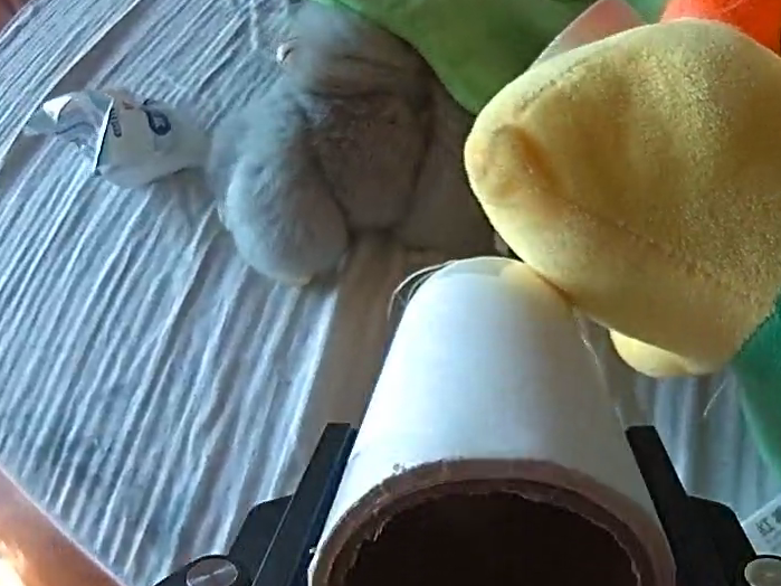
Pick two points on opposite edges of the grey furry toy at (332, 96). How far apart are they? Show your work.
Physical size ~ 8.9 cm
Endpoints: (316, 1), (356, 233)
Apparent size = sqrt((356 - 316)**2 + (233 - 1)**2) = 235 px
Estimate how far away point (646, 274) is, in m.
0.138
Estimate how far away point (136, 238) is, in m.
0.298
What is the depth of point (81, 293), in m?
0.282
